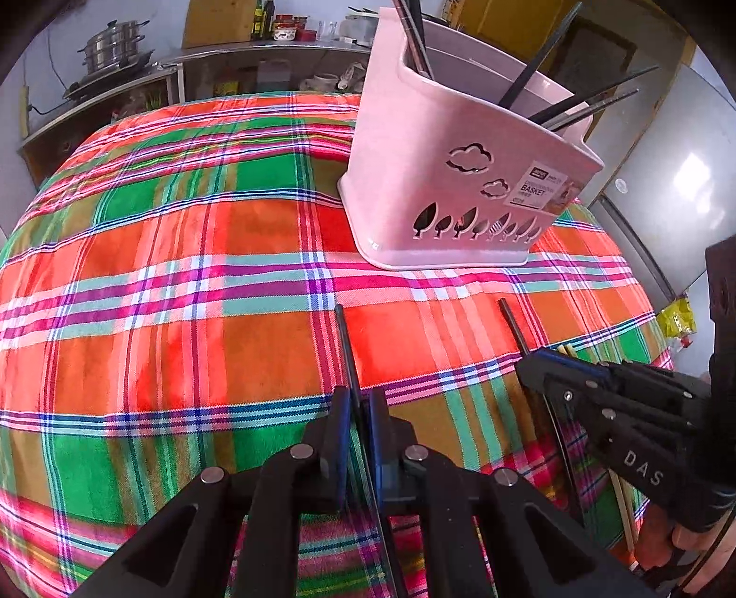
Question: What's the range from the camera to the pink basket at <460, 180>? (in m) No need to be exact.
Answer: ~0.13 m

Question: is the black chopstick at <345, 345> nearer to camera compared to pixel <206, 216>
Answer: yes

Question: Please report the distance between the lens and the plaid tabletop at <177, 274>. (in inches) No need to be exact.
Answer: ~5 in

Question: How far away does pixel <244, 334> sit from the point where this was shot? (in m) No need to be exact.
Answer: ~0.13 m

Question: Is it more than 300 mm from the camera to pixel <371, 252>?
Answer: no

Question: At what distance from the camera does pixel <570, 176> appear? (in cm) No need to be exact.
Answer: ~13 cm

